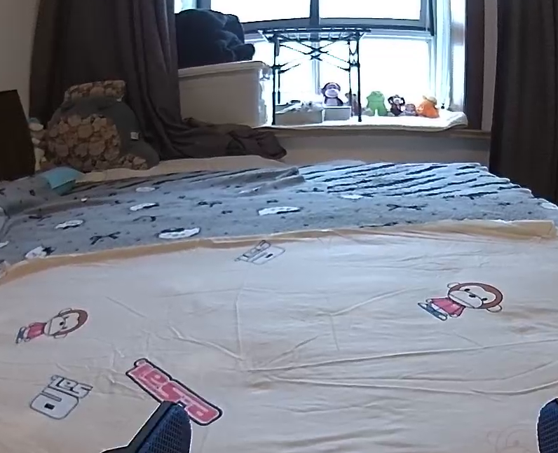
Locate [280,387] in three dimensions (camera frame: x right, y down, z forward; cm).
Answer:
(-0.1, 15.5, 39.9)

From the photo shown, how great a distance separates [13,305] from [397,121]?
182.9cm

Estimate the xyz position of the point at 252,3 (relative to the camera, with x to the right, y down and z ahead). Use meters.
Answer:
(-0.219, -1.381, 2.431)

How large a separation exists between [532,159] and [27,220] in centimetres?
191.6

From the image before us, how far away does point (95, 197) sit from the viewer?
4.461 ft

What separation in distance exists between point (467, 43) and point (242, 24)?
135.2 cm

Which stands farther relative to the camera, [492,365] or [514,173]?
[514,173]

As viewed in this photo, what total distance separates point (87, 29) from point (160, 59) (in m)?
0.468

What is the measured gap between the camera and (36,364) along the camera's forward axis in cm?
47.5

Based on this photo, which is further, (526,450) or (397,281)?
(397,281)

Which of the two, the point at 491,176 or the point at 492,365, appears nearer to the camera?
the point at 492,365

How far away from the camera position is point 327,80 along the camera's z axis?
8.080 feet

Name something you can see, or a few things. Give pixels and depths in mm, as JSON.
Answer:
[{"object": "pillow", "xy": [58, 180], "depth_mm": 1510}]

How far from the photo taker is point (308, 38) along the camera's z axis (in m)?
2.182

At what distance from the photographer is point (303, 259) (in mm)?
710

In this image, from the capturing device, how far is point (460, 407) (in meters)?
0.334

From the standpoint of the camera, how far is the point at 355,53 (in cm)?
208.4

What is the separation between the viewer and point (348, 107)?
2.217 m
